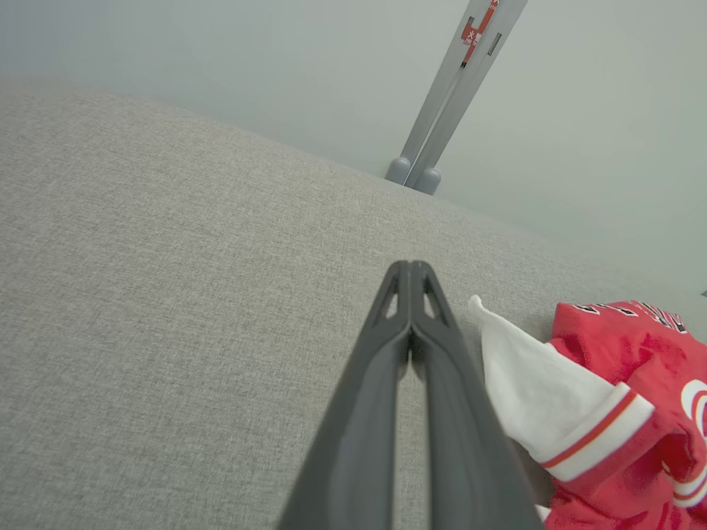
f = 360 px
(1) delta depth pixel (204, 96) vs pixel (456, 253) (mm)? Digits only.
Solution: 315
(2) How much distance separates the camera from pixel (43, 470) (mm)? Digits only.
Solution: 157
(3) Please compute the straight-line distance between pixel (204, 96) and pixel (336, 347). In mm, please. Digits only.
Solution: 593
